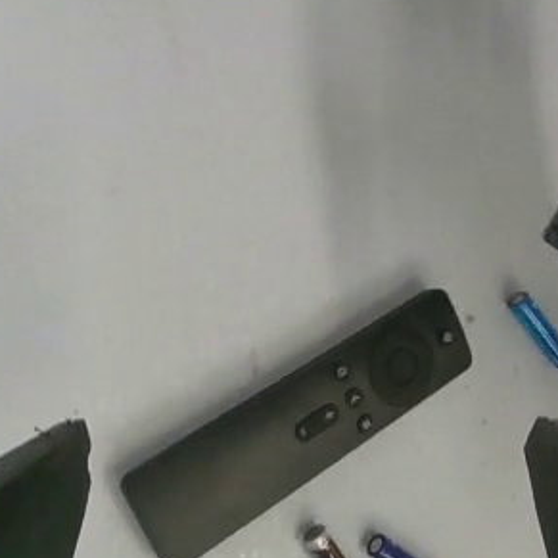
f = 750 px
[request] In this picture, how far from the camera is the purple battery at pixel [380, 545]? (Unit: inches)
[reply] 11.8 in.
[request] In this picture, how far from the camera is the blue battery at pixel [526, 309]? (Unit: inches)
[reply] 13.2 in.
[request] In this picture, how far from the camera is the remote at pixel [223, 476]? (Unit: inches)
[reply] 10.3 in.
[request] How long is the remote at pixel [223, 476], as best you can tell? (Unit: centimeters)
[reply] 14.7 cm.
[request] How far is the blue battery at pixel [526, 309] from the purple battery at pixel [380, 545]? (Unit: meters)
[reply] 0.122 m.
